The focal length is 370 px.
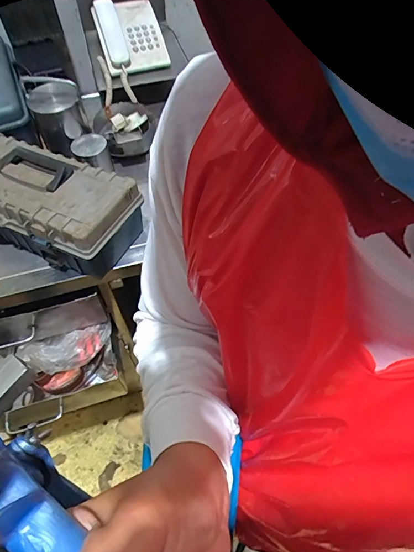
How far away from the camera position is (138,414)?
1340 mm

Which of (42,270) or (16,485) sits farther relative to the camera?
(42,270)

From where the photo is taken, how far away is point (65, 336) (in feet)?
2.575

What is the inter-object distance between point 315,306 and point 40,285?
560mm

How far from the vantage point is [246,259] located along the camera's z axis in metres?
0.217

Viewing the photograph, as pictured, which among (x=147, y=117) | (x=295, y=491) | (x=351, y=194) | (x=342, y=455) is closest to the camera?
(x=351, y=194)

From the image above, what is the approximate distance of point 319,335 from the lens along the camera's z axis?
21.2 centimetres

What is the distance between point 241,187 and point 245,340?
103mm

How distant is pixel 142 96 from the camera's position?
870 millimetres

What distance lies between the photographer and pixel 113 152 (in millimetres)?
777

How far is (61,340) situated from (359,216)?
0.760m

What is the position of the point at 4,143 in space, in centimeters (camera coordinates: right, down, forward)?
(-36.4, -23.8, 65.9)

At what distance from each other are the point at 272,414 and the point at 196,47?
104.2cm

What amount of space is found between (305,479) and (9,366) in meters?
0.228

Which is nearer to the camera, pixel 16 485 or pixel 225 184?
pixel 16 485

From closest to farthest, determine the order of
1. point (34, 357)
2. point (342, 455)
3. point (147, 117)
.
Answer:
point (342, 455)
point (34, 357)
point (147, 117)

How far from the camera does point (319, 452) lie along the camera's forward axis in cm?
25.0

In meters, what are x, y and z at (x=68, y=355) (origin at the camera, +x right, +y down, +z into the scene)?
(-0.299, 0.171, 0.791)

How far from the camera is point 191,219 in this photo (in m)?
0.240

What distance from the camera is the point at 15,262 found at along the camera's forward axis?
652mm

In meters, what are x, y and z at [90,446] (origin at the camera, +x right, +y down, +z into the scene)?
(-0.406, 0.596, 1.278)

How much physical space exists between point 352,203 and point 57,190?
0.548m

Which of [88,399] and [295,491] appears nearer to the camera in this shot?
[295,491]
